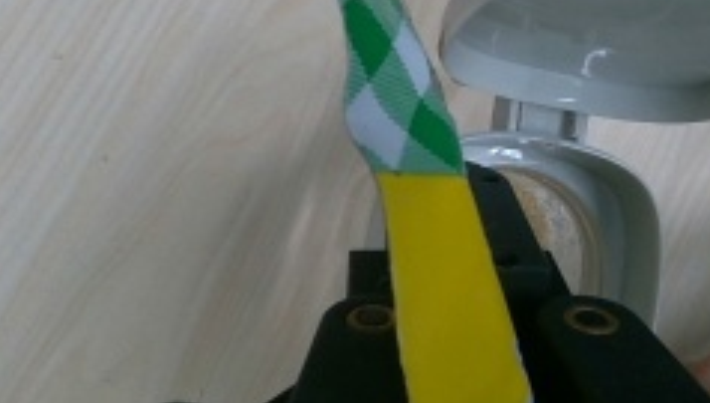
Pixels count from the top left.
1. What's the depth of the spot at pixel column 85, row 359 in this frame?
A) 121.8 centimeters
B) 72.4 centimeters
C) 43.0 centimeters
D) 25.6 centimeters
D)
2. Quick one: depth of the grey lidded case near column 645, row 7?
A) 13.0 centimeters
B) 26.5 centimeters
A)
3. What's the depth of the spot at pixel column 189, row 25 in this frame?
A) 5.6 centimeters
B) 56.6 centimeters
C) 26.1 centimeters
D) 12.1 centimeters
C)
